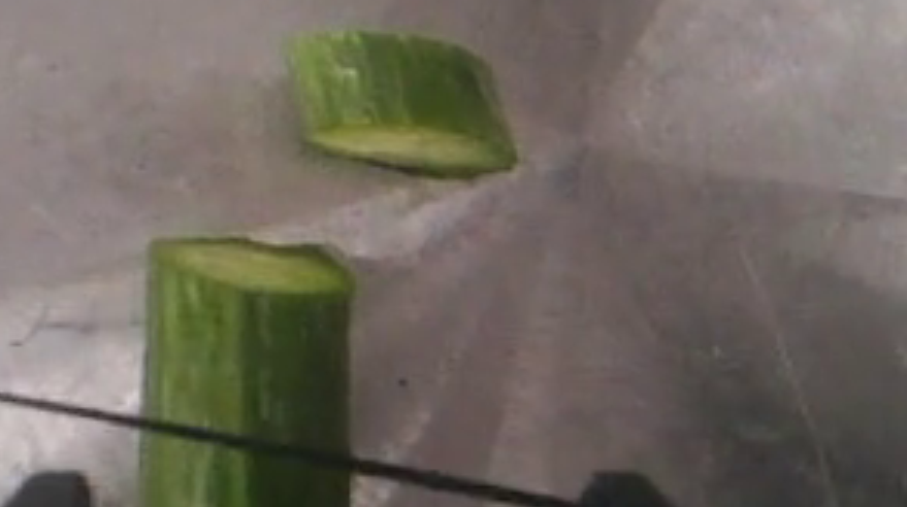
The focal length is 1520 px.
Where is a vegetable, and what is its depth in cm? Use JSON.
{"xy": [391, 100], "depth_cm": 18.0}
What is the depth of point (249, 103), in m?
0.20
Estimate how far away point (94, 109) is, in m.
0.20
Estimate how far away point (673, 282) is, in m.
0.20
